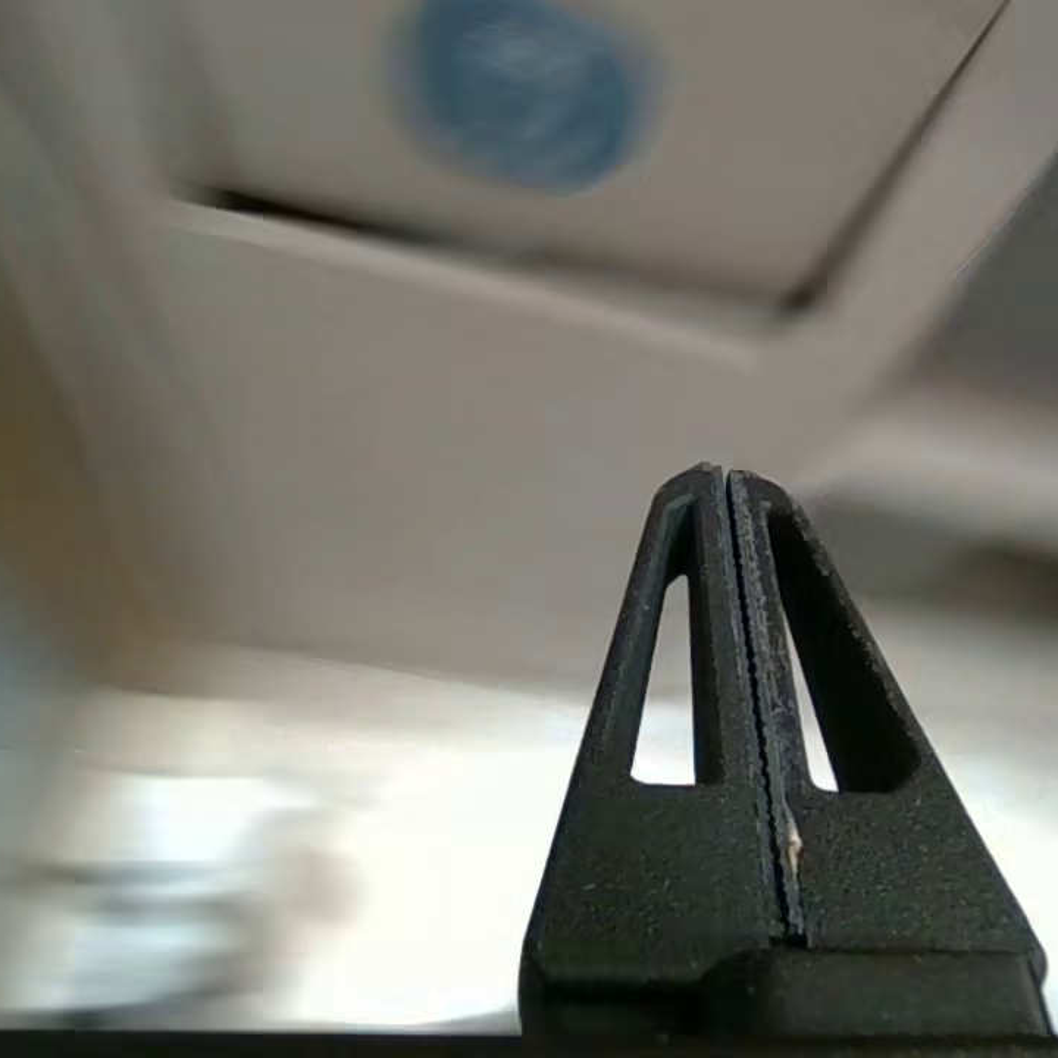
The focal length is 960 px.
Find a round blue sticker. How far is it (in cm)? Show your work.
Position in the image: (525, 75)
Opposite edges: (413, 95), (639, 95)
Apparent size = 639 - 413 = 226 px
True size ≈ 9.2 cm
Depth = focal length * true size / apparent size = 960 * 9.2 / 226 = 39.1 cm
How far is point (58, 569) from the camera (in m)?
0.550
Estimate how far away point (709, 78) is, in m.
0.365
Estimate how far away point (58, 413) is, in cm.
49.4
